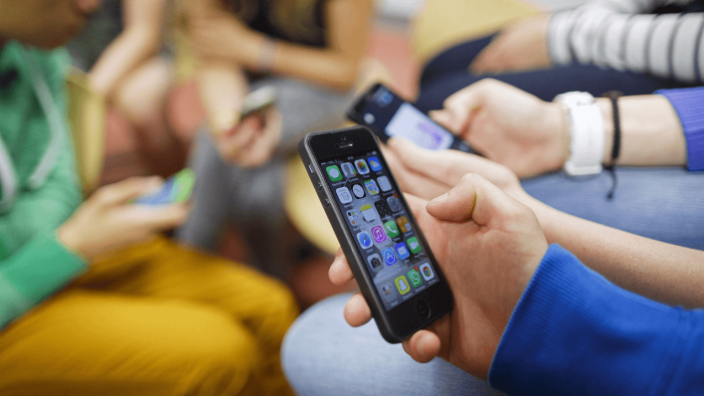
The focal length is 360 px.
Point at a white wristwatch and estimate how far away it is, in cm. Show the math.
Position in the image: (584, 133)
Edge pixels: (580, 93), (588, 174)
Apparent span = sqrt((588 - 580)^2 + (174 - 93)^2) = 81 px
Actual span ≈ 5.1 cm
Depth = focal length * actual span / apparent span = 360 * 5.1 / 81 = 22.7 cm
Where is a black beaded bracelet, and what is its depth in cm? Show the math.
Position in the image: (616, 137)
Edge pixels: (613, 197), (616, 91)
Apparent span = sqrt((616 - 613)^2 + (197 - 91)^2) = 106 px
Actual span ≈ 6.7 cm
Depth = focal length * actual span / apparent span = 360 * 6.7 / 106 = 22.8 cm
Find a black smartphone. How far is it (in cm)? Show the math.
Position in the image: (376, 231)
Edge pixels: (328, 131), (424, 326)
Apparent span = sqrt((424 - 328)^2 + (326 - 131)^2) = 217 px
Actual span ≈ 12.8 cm
Depth = focal length * actual span / apparent span = 360 * 12.8 / 217 = 21.2 cm
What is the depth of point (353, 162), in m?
0.224
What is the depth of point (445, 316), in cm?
21.9
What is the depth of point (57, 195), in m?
0.317
